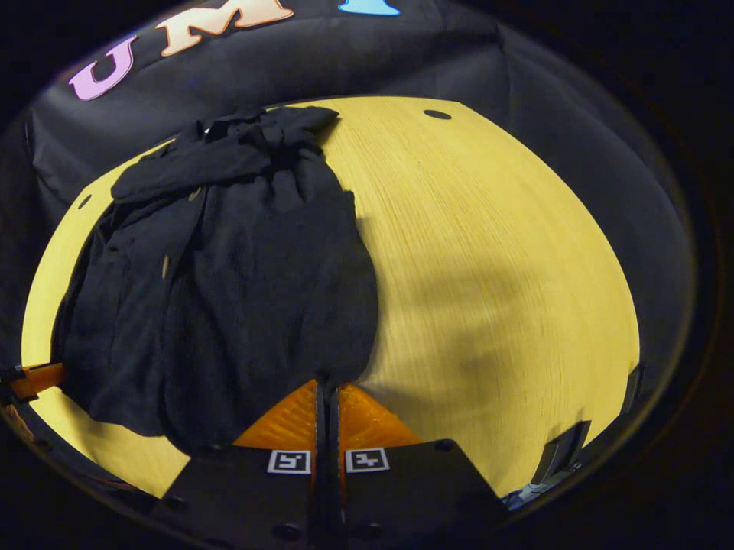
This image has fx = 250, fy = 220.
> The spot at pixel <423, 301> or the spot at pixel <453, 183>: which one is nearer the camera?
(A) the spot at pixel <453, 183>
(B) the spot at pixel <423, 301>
(B)
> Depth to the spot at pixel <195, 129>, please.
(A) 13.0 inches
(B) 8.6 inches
(A)
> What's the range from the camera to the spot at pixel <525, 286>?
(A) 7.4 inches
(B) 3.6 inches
(A)
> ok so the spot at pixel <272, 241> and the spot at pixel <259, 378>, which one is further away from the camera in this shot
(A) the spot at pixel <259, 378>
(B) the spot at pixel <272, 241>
(B)
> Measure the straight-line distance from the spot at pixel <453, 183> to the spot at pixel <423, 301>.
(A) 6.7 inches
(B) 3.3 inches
(A)
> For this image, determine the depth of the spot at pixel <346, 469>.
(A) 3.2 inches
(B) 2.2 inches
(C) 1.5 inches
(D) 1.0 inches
(B)
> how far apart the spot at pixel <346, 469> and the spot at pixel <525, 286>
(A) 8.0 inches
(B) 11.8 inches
(A)
